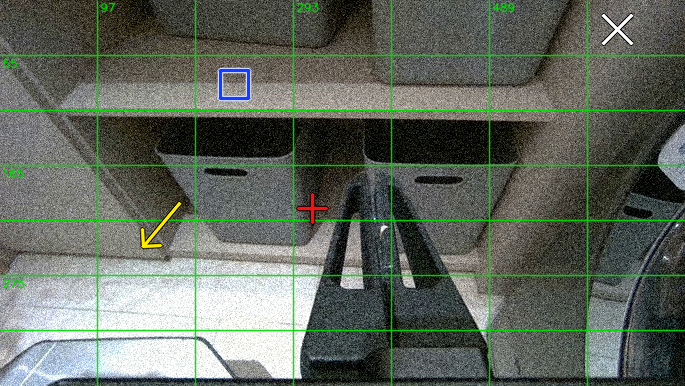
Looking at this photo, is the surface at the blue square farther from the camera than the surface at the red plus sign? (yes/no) No.
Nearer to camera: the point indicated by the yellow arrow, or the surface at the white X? The surface at the white X.
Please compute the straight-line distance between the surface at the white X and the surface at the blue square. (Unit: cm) 48.2 cm.
